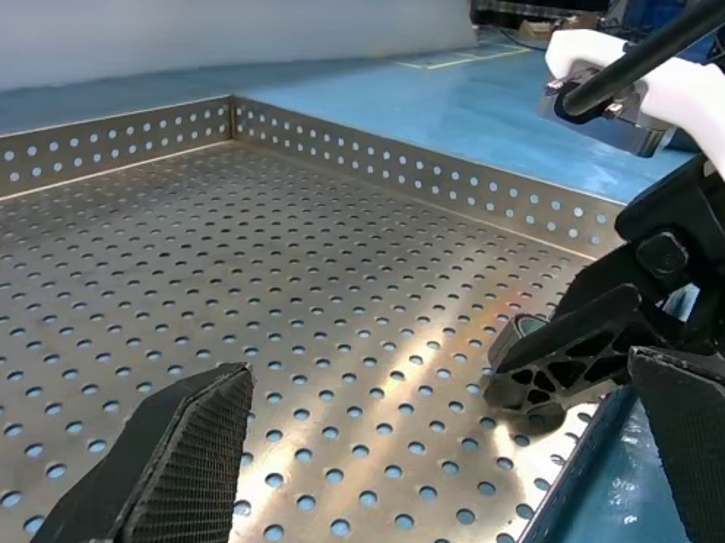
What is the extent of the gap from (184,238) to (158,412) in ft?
0.96

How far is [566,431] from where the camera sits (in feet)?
0.75

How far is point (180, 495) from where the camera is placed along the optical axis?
7.2 centimetres

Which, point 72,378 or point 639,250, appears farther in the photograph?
point 72,378

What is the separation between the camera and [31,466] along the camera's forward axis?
208 mm

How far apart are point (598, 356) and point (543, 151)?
38.6 cm

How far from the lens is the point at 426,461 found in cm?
21.3

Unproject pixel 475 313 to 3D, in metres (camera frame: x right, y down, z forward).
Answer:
(0.060, 0.022, 0.302)

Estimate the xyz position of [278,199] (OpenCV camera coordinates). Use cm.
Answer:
(-5.9, -5.1, 42.1)

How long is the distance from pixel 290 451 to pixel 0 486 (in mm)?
99

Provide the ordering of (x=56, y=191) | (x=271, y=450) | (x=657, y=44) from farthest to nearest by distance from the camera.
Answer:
1. (x=56, y=191)
2. (x=271, y=450)
3. (x=657, y=44)

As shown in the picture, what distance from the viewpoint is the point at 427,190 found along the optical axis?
0.43 meters

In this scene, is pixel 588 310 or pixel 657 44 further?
pixel 588 310

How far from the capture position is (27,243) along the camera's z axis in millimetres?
347

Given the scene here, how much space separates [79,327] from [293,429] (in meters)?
0.12

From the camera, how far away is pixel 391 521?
19.0 cm

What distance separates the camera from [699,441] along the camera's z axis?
7.8 cm

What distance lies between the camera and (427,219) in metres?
0.40

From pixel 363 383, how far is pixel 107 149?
32.0cm

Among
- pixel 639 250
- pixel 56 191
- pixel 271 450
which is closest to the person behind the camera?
pixel 639 250

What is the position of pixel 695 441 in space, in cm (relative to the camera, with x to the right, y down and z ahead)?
(4.7, 2.4, 7.9)

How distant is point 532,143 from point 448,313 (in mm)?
319
